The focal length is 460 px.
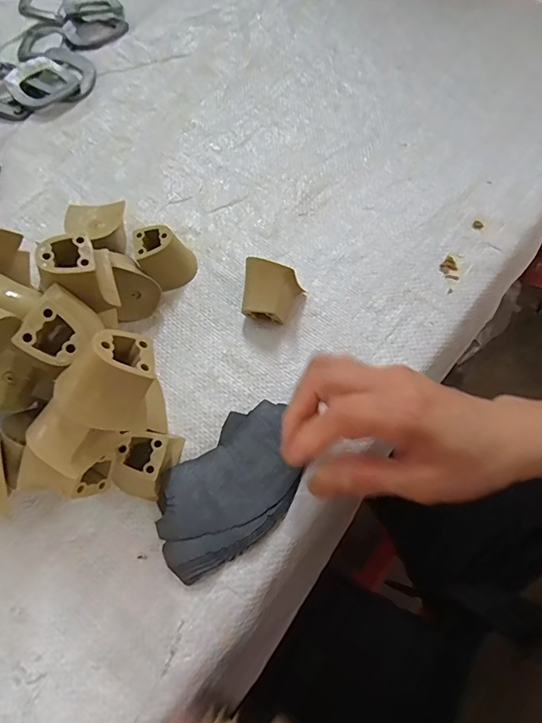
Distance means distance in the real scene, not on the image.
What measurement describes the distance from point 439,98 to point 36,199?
15.22 inches

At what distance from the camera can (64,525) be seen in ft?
0.978

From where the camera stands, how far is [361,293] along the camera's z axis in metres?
0.364

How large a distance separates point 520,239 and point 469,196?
0.057 metres

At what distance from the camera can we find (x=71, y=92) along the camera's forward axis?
0.458 meters

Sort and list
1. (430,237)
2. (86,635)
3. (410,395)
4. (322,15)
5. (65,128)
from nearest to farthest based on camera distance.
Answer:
(410,395) < (86,635) < (430,237) < (65,128) < (322,15)

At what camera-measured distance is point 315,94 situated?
457 millimetres

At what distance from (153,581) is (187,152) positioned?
358 millimetres

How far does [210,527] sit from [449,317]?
23.2cm

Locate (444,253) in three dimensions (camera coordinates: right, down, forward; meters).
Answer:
(0.141, -0.088, 0.374)

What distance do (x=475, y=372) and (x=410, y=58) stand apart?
2.628ft

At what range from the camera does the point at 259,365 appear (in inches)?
13.36

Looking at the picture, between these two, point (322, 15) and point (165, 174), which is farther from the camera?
point (322, 15)

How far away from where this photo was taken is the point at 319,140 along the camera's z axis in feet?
1.407

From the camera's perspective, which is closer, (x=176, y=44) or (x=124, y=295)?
(x=124, y=295)

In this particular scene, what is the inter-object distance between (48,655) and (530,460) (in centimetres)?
28.6

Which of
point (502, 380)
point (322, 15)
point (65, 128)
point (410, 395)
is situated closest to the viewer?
point (410, 395)

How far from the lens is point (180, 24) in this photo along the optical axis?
486mm

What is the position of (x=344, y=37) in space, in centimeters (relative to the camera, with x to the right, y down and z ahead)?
(7.8, -34.3, 48.8)

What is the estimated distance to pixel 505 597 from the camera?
0.352 m

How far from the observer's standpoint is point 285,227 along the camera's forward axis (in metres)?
0.390

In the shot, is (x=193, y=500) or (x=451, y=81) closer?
(x=193, y=500)

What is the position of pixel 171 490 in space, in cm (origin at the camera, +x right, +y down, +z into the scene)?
(-6.2, 8.1, 29.0)
